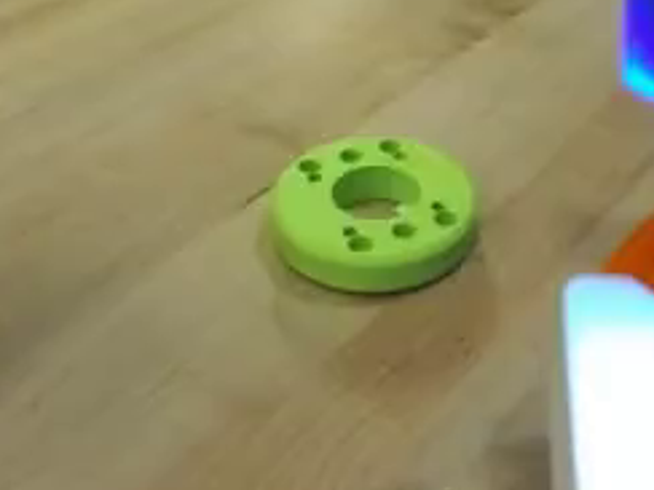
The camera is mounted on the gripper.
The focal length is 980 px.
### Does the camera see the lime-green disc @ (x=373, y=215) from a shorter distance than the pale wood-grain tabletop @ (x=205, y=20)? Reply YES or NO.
YES

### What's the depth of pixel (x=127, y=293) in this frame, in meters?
Roughly 0.416 m.

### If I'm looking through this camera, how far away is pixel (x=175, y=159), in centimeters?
Maybe 48.3 cm.

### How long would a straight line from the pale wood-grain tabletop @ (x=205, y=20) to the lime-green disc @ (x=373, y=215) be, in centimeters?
The distance is about 21.2 cm.

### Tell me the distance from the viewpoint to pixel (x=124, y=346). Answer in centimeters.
Looks like 39.5 cm.

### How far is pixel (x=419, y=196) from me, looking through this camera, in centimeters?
Estimated at 42.2 cm.

